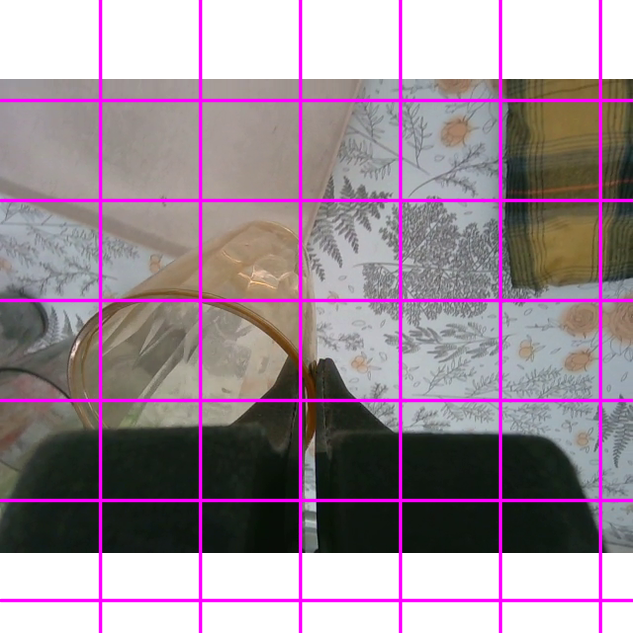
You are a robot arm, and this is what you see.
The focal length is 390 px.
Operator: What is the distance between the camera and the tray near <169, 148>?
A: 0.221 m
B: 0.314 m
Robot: B: 0.314 m
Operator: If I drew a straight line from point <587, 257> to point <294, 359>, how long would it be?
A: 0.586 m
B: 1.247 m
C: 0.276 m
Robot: C: 0.276 m
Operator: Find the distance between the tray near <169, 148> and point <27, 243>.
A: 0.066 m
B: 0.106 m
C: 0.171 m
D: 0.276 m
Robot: C: 0.171 m
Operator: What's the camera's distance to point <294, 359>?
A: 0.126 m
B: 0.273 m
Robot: A: 0.126 m
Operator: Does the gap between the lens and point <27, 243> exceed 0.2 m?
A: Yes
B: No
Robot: A: Yes
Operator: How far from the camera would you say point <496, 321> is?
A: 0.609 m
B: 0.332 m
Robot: B: 0.332 m
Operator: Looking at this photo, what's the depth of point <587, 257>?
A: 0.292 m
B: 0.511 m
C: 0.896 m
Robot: A: 0.292 m
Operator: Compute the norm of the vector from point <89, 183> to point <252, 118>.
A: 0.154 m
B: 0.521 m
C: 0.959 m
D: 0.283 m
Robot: A: 0.154 m
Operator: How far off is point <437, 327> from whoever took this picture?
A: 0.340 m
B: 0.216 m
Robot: A: 0.340 m
